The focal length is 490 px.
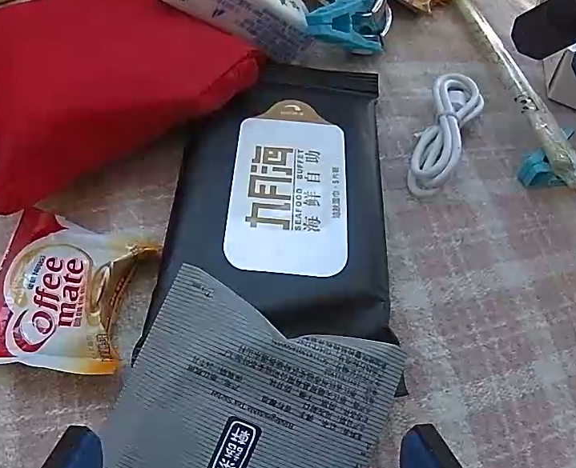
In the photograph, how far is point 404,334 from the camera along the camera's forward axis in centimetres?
15.6

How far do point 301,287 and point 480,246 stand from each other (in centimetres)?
7.8

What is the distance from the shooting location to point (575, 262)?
181mm

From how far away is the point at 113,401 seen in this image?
0.440ft

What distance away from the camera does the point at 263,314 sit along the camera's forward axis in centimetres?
14.1

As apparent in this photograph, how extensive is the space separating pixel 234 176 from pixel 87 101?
0.185 ft

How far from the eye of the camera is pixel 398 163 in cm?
19.7

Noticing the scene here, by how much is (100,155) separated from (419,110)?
0.14 meters

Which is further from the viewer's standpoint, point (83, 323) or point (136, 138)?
point (136, 138)

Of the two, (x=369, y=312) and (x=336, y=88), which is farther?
(x=336, y=88)

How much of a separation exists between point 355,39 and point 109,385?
17.6 cm

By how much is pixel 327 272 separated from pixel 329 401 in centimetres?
4.2

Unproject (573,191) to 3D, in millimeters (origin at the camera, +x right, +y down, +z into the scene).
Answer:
(134, -24, 204)

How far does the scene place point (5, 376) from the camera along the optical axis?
0.13m

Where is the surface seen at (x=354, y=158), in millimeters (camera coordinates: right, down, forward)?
(24, -28, 179)

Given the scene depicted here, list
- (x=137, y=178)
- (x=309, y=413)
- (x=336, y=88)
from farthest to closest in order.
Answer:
(x=336, y=88) > (x=137, y=178) > (x=309, y=413)

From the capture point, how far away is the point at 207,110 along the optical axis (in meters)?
0.17

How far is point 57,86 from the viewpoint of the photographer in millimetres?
147

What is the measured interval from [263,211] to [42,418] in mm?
96

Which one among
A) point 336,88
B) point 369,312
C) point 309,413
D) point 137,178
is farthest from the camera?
point 336,88

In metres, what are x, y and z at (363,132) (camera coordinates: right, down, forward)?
(0.029, -0.040, 0.188)

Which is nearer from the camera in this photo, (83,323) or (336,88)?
(83,323)

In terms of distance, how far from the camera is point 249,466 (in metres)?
0.12
